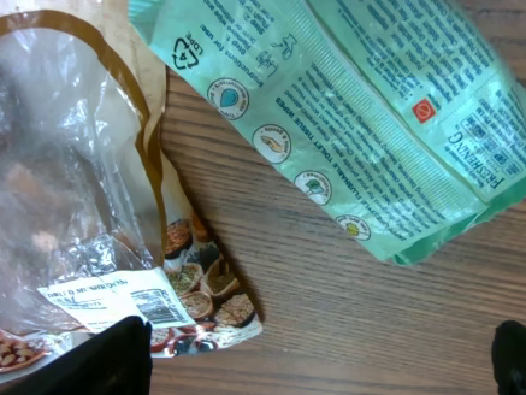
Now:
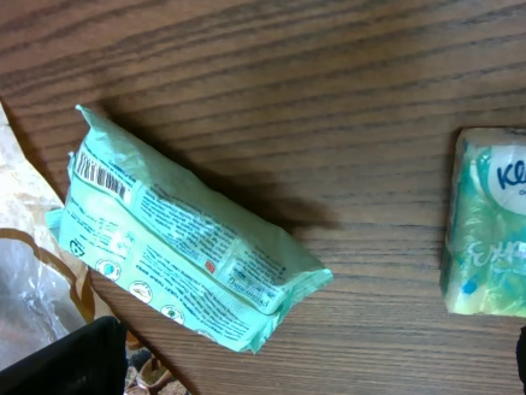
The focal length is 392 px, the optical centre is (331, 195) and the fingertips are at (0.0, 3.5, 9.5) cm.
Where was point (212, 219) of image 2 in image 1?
[464, 25]
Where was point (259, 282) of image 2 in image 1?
[505, 145]
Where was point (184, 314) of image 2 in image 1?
[334, 189]
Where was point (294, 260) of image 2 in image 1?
out of view
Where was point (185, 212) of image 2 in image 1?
[424, 3]
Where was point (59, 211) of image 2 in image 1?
out of view
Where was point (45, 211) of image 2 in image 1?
out of view
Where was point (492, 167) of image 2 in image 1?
out of view
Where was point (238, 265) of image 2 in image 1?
[479, 113]
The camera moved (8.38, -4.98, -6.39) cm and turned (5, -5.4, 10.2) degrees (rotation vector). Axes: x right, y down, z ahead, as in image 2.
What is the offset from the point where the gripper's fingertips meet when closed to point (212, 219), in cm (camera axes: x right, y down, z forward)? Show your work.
Match in image 1: (464, 25)
Lens distortion: small
Corrected for the turn = (464, 25) rotated by (-5, 5.4, -10.2) degrees = (471, 36)
Shift in x = 471 − 212 = 259 px
Pixels from centre = 471 − 331 = 140 px
Depth = (focal length × move right − pixels from centre × move ahead) / shift = (392 × 8.38 − 140 × (-6.39)) / 259 = (3284.96 − (-894.6)) / 259 = 4179.56 / 259 = 16.1 cm
Right of the camera = (x − centre x) × depth / focal length = (212 − 331) × 16.1 / 392 = -4.9 cm
Down from the camera = (y − centre y) × depth / focal length = (219 − 195) × 16.1 / 392 = 1.0 cm
From the fingertips = (right, down, depth) − fingertips = (-4.9, 1.0, 16.1) − (0.0, 3.5, 9.5) = (-4.9, -2.5, 6.6) cm
Would the fingertips close on that exact spot? no
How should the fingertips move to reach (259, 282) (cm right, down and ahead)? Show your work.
Match in image 1: (505, 145)
Lens distortion: small
Corrected for the turn = (505, 145) rotated by (-5, 5.4, -10.2) degrees = (540, 143)
Shift in x = 540 − 259 = 281 px
Pixels from centre = 540 − 331 = 209 px
Depth = (focal length × move right − pixels from centre × move ahead) / shift = (392 × 8.38 − 209 × (-6.39)) / 281 = (3284.96 − (-1335.51)) / 281 = 4620.47 / 281 = 16.4 cm
Right of the camera = (x − centre x) × depth / focal length = (259 − 331) × 16.4 / 392 = -3.0 cm
Down from the camera = (y − centre y) × depth / focal length = (282 − 195) × 16.4 / 392 = 3.6 cm
From the fingertips = (right, down, depth) − fingertips = (-3.0, 3.6, 16.4) − (0.0, 3.5, 9.5) = (-3.0, 0.1, 6.9) cm
Would the fingertips close on that exact spot? no
